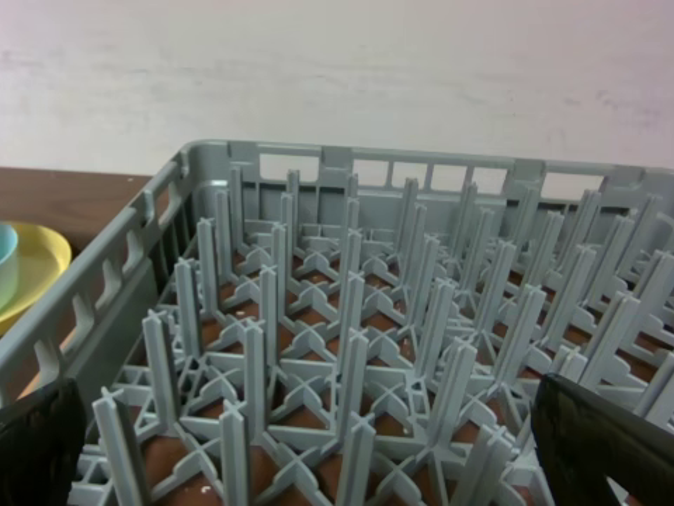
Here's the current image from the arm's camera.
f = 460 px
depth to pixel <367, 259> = 0.438 meters
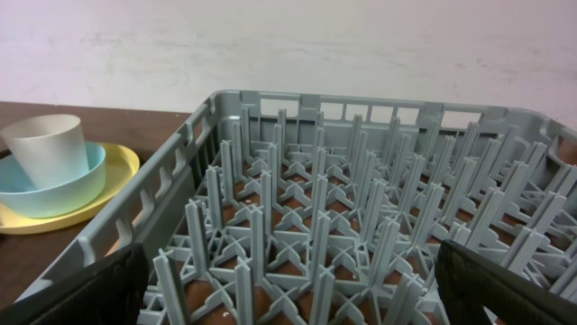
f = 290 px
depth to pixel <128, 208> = 0.229 meters
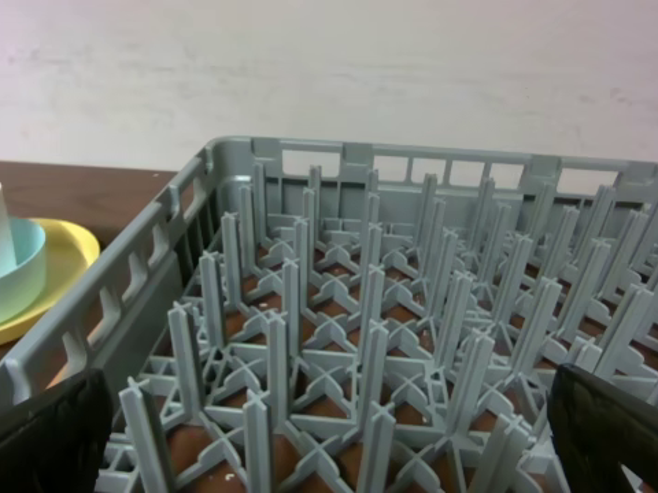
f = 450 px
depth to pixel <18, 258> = 0.369 meters
